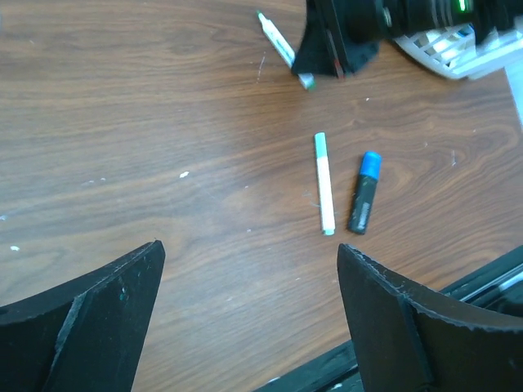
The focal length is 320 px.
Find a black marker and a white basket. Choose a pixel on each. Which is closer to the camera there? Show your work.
Black marker: pixel (369, 171), depth ≈ 39.9 cm
White basket: pixel (447, 51), depth ≈ 44.2 cm
Comparison: 39.9 < 44.2
Closer: black marker
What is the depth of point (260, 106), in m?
0.367
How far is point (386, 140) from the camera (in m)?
0.443
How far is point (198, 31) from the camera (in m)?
0.349
